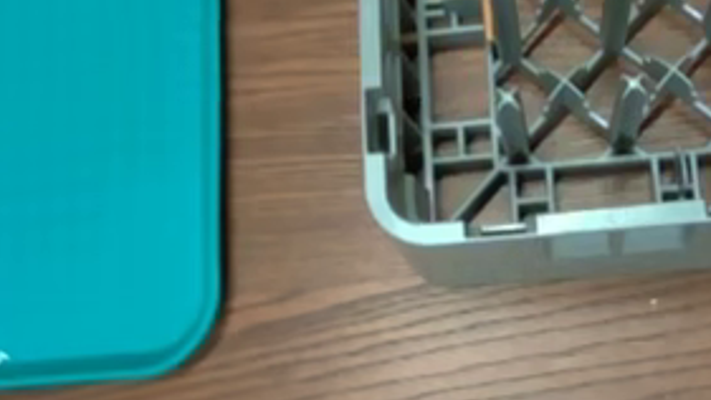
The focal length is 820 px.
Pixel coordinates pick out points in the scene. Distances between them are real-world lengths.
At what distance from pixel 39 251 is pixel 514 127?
0.287m

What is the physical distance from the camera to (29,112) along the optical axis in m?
0.514

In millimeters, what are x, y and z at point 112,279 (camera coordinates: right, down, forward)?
(-137, 46, 477)

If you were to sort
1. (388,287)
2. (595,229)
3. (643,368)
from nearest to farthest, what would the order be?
1. (595,229)
2. (643,368)
3. (388,287)

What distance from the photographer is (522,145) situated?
1.332 feet

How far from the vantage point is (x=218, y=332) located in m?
0.455

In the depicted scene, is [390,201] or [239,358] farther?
[239,358]

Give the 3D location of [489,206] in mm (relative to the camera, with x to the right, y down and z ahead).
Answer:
(70, 3, 421)

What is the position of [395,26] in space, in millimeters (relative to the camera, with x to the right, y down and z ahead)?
(20, -83, 396)

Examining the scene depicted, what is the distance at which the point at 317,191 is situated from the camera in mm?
458

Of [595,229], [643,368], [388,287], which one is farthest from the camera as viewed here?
[388,287]

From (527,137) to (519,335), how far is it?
0.332 feet

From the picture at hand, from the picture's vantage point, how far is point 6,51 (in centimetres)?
52.8

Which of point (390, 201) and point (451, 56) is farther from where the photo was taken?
point (451, 56)

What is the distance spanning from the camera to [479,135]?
1.412 ft

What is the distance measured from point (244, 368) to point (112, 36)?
0.218 meters

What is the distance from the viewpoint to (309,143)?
18.32 inches

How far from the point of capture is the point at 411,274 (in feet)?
1.422

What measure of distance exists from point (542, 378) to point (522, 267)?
0.212ft

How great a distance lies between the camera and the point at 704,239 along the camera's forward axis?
339mm

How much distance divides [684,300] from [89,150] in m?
0.344

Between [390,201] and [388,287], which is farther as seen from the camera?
[388,287]

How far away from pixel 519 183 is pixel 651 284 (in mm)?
83
